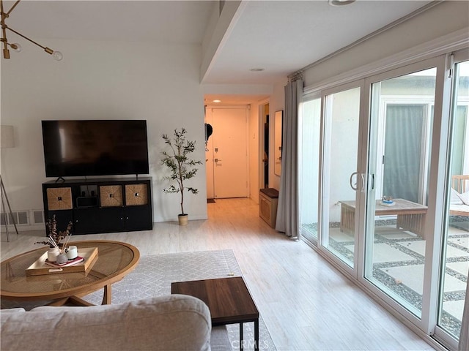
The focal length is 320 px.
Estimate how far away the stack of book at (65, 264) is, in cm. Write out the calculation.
Edges: (45, 262), (84, 260)
Actual size ≈ 29.9 cm
Size in the image = √((84 − 45)² + (262 − 260)²) = 39 px
Distance from the camera = focal length × actual size / size in the image = 320 × 29.9 / 39 = 245.3 cm
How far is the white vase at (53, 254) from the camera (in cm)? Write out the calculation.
Edges: (53, 247), (53, 262)
Actual size ≈ 11.2 cm
Size in the image = 262 − 247 = 15 px
Distance from the camera = focal length × actual size / size in the image = 320 × 11.2 / 15 = 238.9 cm
